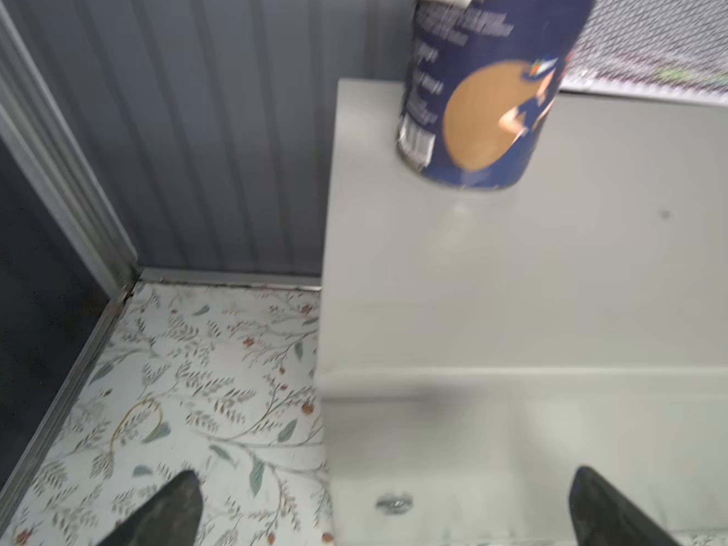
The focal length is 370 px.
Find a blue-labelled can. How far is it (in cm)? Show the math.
Location: (491, 49)
Endpoints: (413, 17), (560, 77)
Size in the image = √((560 − 413)² + (77 − 17)²) = 159 px
Physical size ≈ 6.3 cm
Depth = focal length × physical size ÷ size in the image = 370 × 6.3 ÷ 159 = 14.7 cm
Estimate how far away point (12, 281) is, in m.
0.430
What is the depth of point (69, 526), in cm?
37.3
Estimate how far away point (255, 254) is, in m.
0.601
